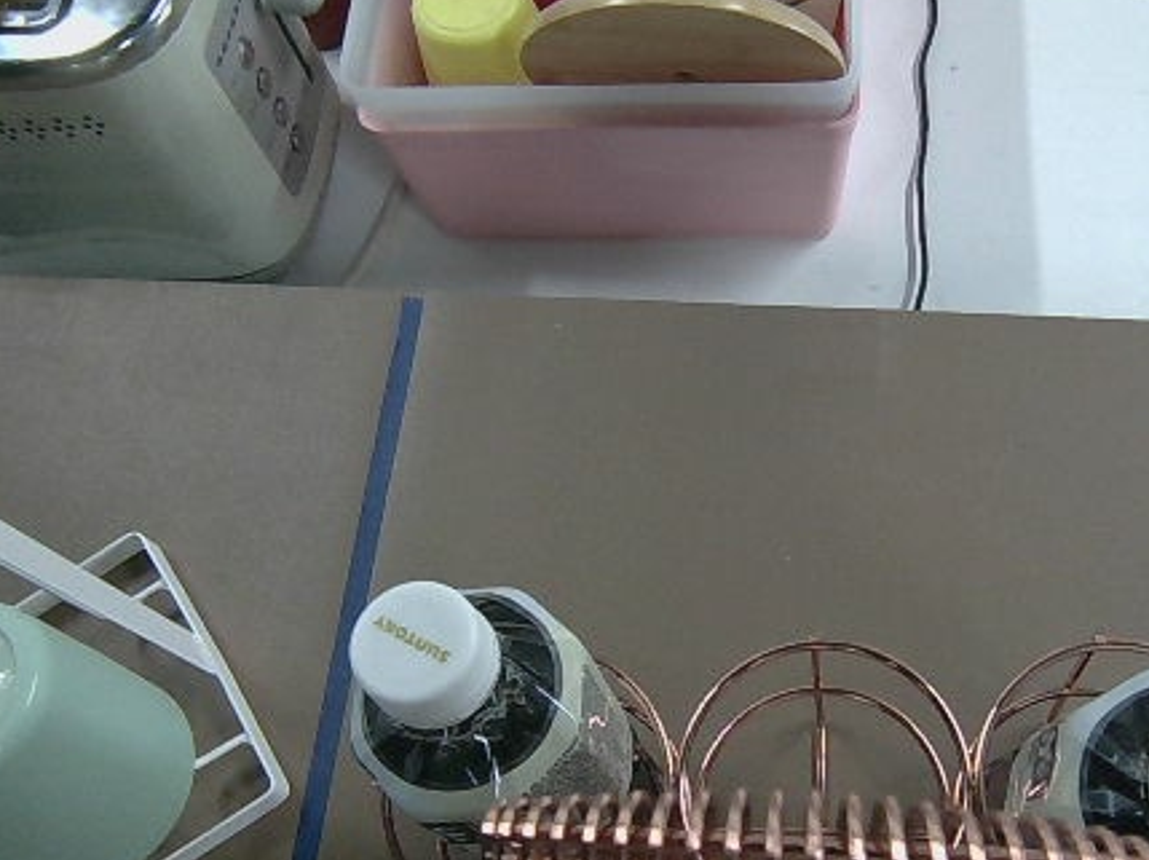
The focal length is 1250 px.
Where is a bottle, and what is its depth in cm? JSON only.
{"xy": [483, 705], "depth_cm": 28.9}
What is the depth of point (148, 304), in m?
0.56
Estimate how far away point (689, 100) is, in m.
0.57
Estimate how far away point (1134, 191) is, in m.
0.68
